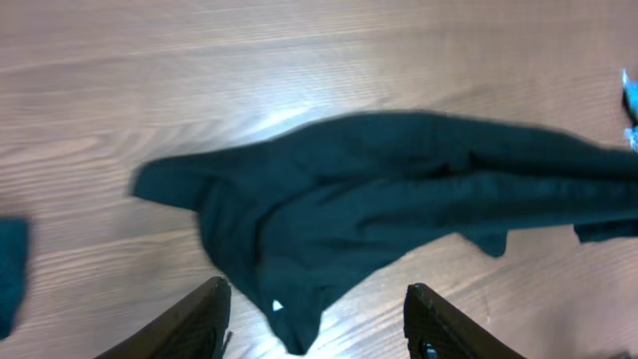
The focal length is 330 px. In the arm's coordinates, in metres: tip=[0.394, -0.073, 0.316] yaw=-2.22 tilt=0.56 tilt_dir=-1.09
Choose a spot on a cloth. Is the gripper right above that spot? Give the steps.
Cloth: at (14, 228)
Where the gripper would land: (253, 217)
Error right in the picture ≈ -0.243 m
Error up in the picture ≈ -0.009 m
Picture right, in the arm's axes = (cos(yaw), sin(yaw)) = (cos(-2.22), sin(-2.22)) = (-0.605, -0.797)
Picture up, in the arm's axes = (-sin(yaw), cos(yaw)) = (0.797, -0.605)
Move = error right × picture right + error up × picture up = -0.243 × (-0.605, -0.797) + (-0.009) × (0.797, -0.605) = (0.140, 0.199) m
Goal = tip + move = (0.394, -0.073) + (0.140, 0.199) = (0.534, 0.126) m
Length of the move = √(0.140² + 0.199²) = 0.243 m
Lined up (within 0.02 m)? 0.243 ≥ 0.02, so no
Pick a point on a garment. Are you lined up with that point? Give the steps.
Garment: at (317, 200)
Where the gripper would land: (253, 217)
Error right in the picture ≈ 0.079 m
Error up in the picture ≈ 0.021 m
Picture right, in the arm's axes = (cos(yaw), sin(yaw)) = (cos(-2.22), sin(-2.22)) = (-0.605, -0.797)
Picture up, in the arm's axes = (-sin(yaw), cos(yaw)) = (0.797, -0.605)
Move = error right × picture right + error up × picture up = 0.079 × (-0.605, -0.797) + 0.021 × (0.797, -0.605) = (-0.031, -0.076) m
Goal = tip + move = (0.394, -0.073) + (-0.031, -0.076) = (0.363, -0.149) m
Length of the move = √((-0.031)² + (-0.076)²) = 0.082 m
Lined up (within 0.02 m)? 0.082 ≥ 0.02, so no
